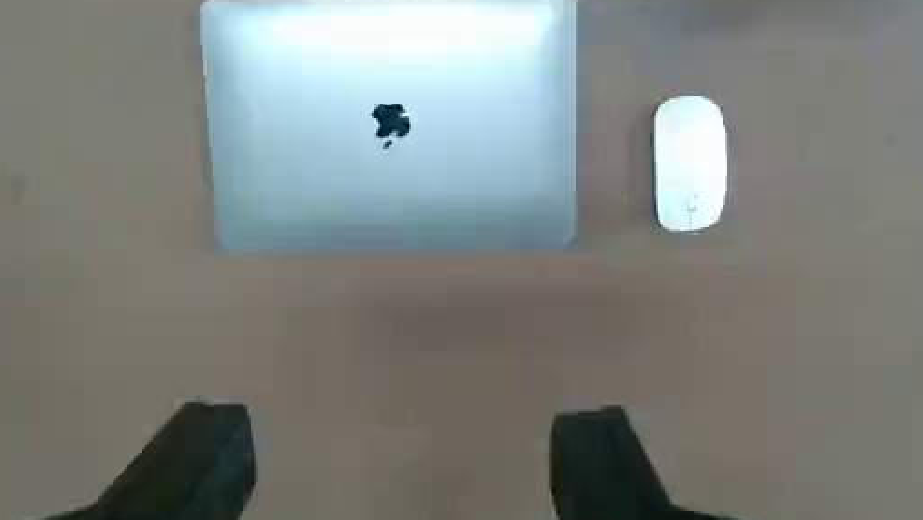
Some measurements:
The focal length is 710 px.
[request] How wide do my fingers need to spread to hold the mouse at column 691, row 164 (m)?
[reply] Roughly 0.062 metres
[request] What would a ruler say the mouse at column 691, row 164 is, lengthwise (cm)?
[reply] Roughly 11.2 centimetres
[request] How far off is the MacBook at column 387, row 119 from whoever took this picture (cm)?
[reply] Roughly 58.3 centimetres
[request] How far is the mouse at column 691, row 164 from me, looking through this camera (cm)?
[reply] Roughly 57.9 centimetres
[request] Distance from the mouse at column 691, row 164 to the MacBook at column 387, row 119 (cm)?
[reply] Roughly 25.3 centimetres
